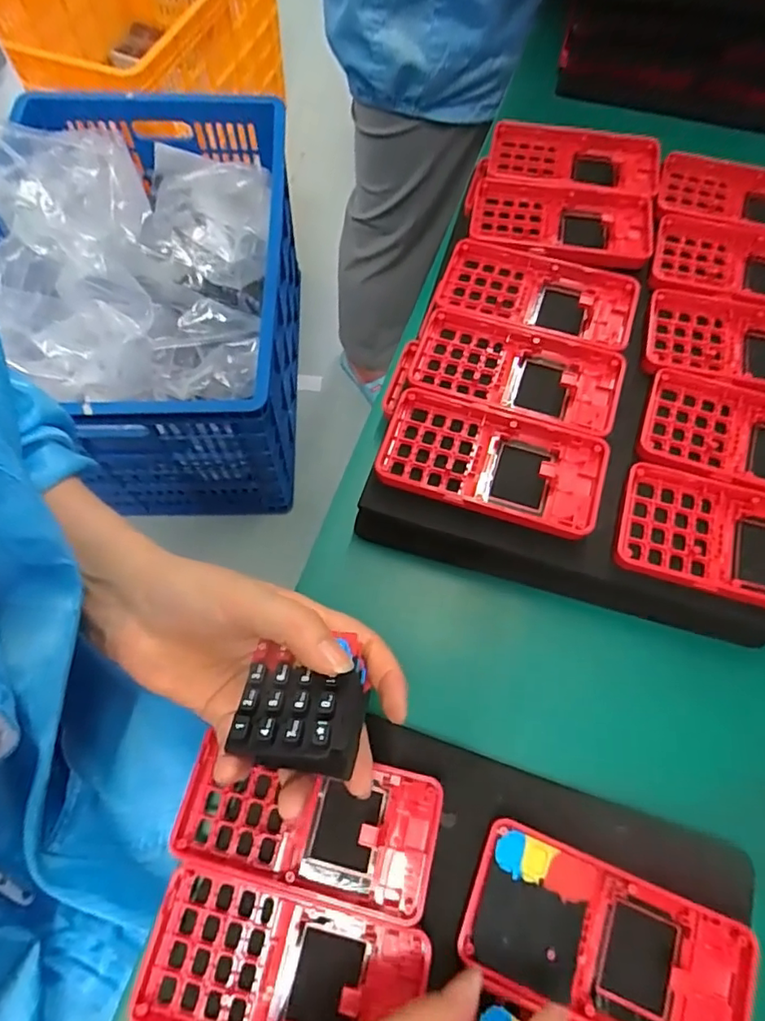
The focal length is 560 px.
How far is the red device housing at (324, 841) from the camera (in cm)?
27.1
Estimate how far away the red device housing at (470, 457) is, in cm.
31.8
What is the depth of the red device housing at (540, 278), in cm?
36.9
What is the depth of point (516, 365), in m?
0.338
